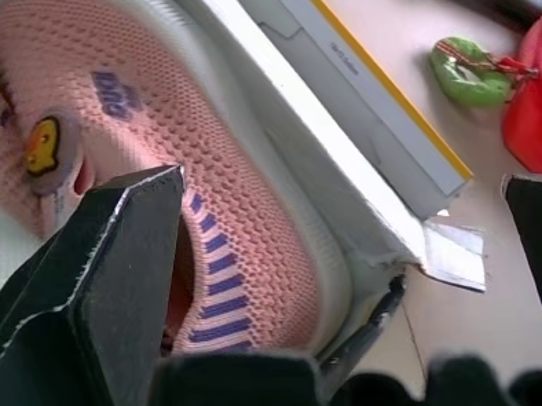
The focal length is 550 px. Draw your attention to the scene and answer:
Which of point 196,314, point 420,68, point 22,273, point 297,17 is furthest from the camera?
point 420,68

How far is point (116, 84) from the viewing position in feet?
0.54

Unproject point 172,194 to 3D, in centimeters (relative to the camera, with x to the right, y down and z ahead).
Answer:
(-1.7, -0.2, 9.7)

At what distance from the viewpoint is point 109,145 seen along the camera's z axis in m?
0.16

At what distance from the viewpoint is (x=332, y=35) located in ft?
0.79

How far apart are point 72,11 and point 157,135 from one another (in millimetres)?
44

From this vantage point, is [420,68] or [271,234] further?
[420,68]

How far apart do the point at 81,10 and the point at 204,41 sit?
0.120ft

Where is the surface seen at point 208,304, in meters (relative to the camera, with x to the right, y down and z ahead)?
(-0.017, 0.028, 0.157)

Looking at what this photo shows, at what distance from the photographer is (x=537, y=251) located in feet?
0.29

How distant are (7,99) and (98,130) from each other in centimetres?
3.1

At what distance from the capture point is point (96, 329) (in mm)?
63

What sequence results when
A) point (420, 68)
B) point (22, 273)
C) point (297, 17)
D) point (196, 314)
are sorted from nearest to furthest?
point (22, 273) → point (196, 314) → point (297, 17) → point (420, 68)

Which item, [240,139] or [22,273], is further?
[240,139]

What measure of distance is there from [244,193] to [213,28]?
0.06 meters

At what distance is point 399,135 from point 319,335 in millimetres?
97

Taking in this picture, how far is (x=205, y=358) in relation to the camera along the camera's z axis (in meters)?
0.06

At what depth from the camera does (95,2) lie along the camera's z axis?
158 millimetres

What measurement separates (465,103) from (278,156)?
0.905 ft

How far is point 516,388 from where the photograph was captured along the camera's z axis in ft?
0.18

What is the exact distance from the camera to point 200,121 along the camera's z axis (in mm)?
167

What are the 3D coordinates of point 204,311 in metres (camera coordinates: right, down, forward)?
(-0.018, 0.030, 0.156)
